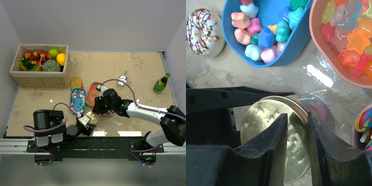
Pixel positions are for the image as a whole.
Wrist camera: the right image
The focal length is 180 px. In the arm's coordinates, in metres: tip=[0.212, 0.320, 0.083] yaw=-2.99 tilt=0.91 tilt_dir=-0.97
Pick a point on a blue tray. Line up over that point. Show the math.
Blue tray: at (301, 35)
Going straight down, the gripper lands at: (298, 115)
Offset right in the picture ≈ -0.015 m
Offset up in the picture ≈ 0.076 m
Picture right, in the arm's axes = (cos(yaw), sin(yaw)) = (cos(-2.99), sin(-2.99)) = (-0.989, -0.151)
Picture up, in the arm's axes = (-sin(yaw), cos(yaw)) = (0.151, -0.989)
Move = offset right · picture right + offset up · picture up = -0.015 · (-0.989, -0.151) + 0.076 · (0.151, -0.989) = (0.026, -0.073) m
Target = tip + move = (0.212, 0.320) + (0.026, -0.073) = (0.238, 0.247) m
Length of the move = √(0.026² + (-0.073)²) = 0.077 m
Already lined up (within 0.02 m)? 0.077 ≥ 0.02, so no
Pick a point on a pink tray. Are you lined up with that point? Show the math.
Pink tray: at (332, 57)
Going straight down, the gripper lands at: (298, 115)
Offset right in the picture ≈ 0.019 m
Offset up in the picture ≈ 0.051 m
Picture right, in the arm's axes = (cos(yaw), sin(yaw)) = (cos(-2.99), sin(-2.99)) = (-0.989, -0.151)
Picture up, in the arm's axes = (-sin(yaw), cos(yaw)) = (0.151, -0.989)
Move = offset right · picture right + offset up · picture up = 0.019 · (-0.989, -0.151) + 0.051 · (0.151, -0.989) = (-0.011, -0.053) m
Target = tip + move = (0.212, 0.320) + (-0.011, -0.053) = (0.201, 0.267) m
Length of the move = √((-0.011)² + (-0.053)²) = 0.054 m
Lined up (within 0.02 m)? 0.054 ≥ 0.02, so no
